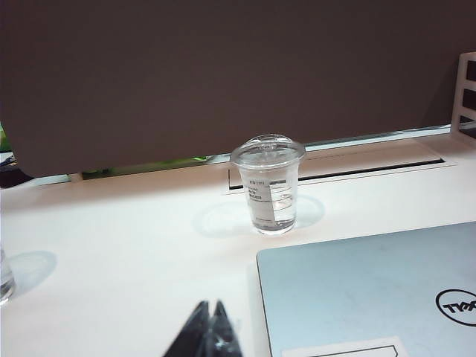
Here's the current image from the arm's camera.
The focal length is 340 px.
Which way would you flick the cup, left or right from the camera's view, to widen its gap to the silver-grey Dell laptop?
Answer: left
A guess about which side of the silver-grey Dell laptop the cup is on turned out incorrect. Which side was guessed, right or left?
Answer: right
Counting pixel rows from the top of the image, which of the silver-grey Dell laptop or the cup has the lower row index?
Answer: the cup
